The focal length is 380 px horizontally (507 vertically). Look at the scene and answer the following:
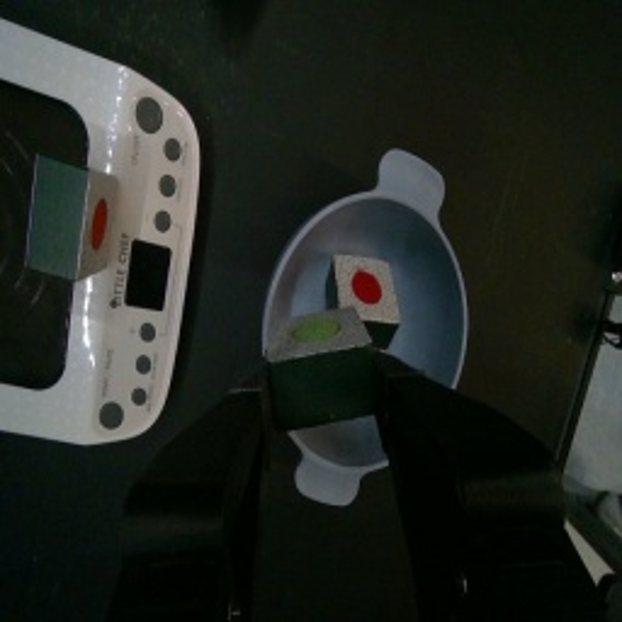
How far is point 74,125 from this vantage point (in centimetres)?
20.0

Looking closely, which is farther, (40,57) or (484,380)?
(484,380)

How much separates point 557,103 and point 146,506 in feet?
1.037

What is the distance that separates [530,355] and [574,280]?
0.054 metres

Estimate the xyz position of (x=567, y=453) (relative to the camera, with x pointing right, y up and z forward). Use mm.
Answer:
(215, -85, 306)

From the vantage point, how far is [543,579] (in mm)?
67

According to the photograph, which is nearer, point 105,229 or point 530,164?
point 105,229

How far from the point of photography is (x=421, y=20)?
0.785 ft

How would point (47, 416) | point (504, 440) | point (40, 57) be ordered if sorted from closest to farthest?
point (504, 440) < point (40, 57) < point (47, 416)

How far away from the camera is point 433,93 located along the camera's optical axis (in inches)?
9.73

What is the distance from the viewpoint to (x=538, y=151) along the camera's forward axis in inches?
10.49

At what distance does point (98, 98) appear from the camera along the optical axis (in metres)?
0.189

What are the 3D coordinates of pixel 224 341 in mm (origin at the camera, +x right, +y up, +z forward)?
(-52, -13, 246)

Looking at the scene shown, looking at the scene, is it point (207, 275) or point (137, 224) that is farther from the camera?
point (207, 275)

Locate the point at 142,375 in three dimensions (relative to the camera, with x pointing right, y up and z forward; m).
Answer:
(-0.095, -0.027, 0.220)

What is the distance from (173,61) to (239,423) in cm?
18.7

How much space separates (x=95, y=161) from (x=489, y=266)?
0.839 feet

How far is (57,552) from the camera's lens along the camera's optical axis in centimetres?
24.5

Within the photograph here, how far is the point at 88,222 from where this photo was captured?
16.5 cm

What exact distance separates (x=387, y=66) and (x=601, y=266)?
0.203 m

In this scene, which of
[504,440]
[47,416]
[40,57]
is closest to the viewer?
[504,440]

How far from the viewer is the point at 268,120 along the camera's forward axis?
23.2cm

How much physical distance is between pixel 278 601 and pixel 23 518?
0.176 meters
